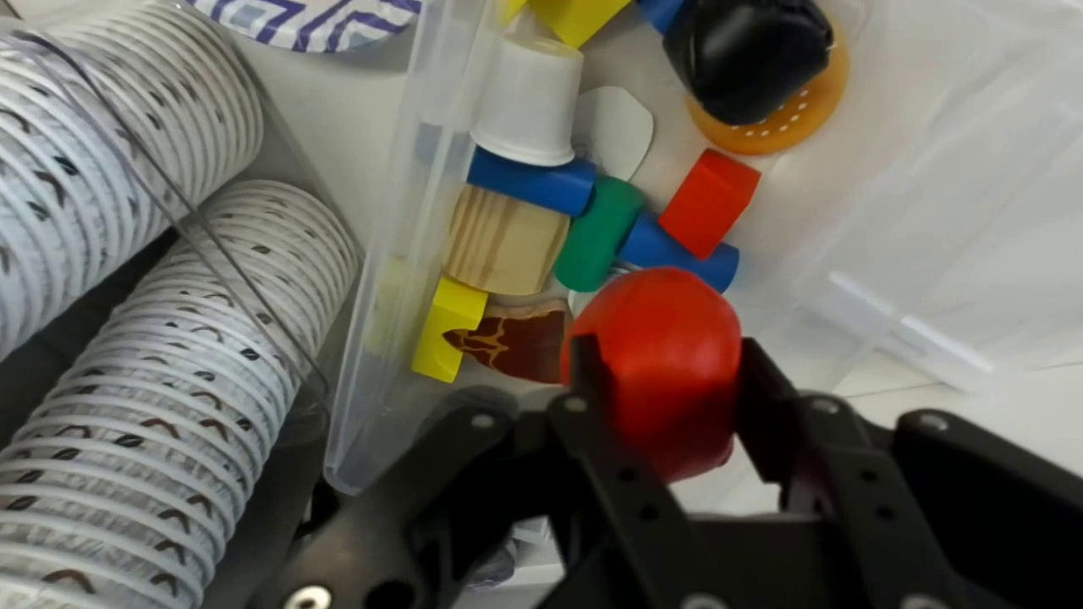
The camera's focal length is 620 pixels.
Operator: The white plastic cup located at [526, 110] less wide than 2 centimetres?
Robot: no
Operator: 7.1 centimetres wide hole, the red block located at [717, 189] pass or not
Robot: yes
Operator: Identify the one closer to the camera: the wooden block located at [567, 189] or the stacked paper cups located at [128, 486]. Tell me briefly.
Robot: The stacked paper cups is closer.
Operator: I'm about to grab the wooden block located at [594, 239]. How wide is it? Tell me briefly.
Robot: Around 2.7 centimetres across.
